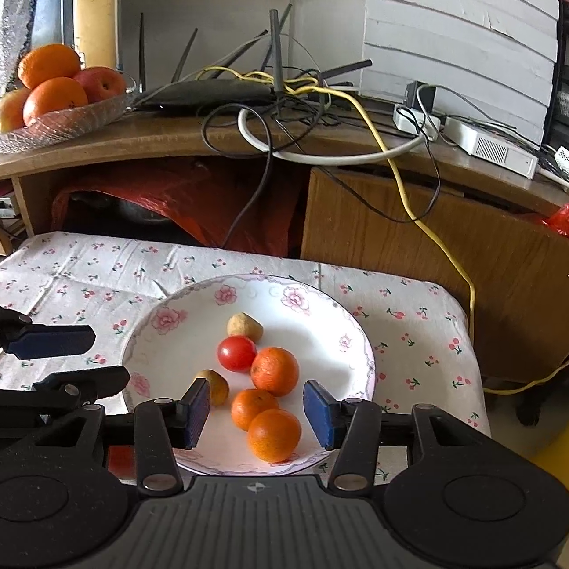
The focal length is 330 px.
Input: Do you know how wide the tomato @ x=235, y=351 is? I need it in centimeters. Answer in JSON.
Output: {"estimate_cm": 2.9}
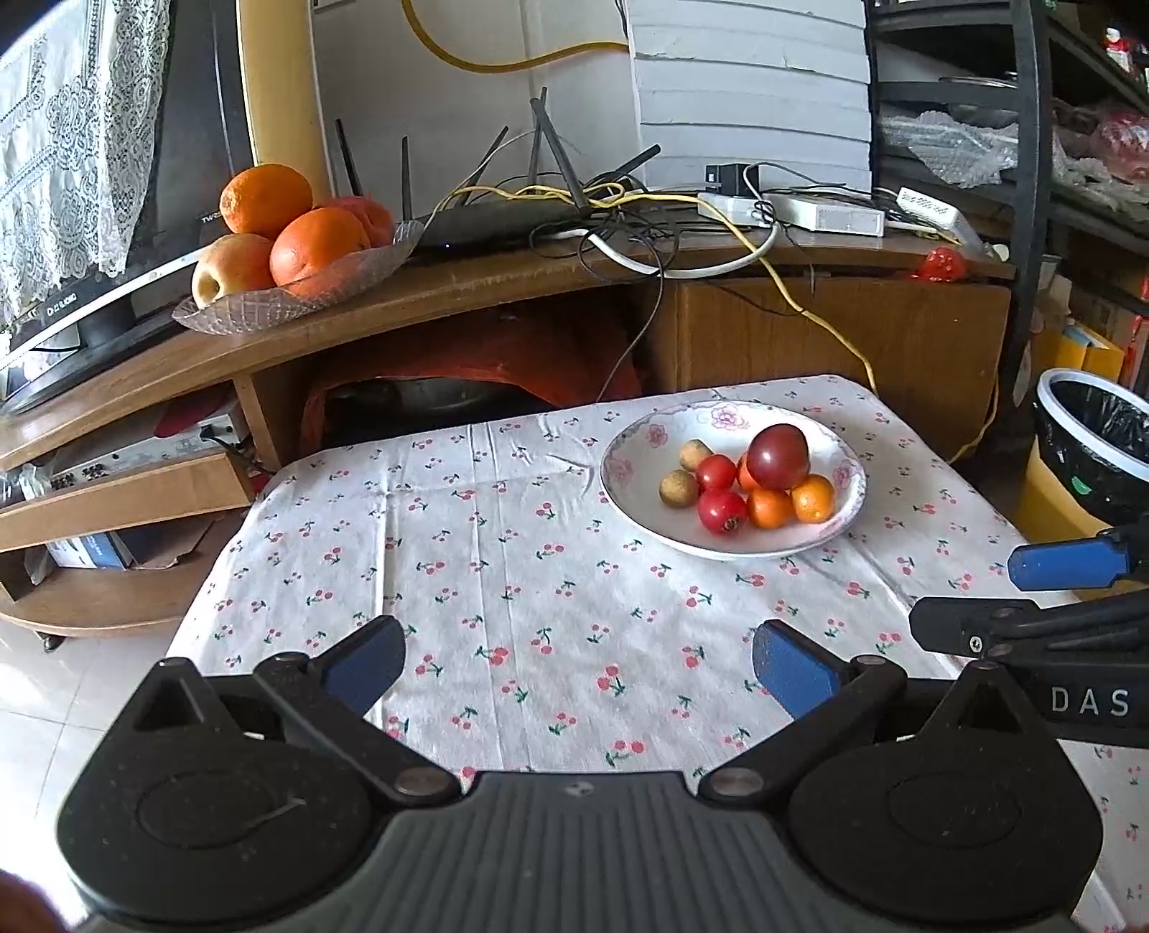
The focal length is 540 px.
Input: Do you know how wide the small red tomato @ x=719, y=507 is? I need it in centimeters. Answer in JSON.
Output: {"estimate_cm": 3.1}
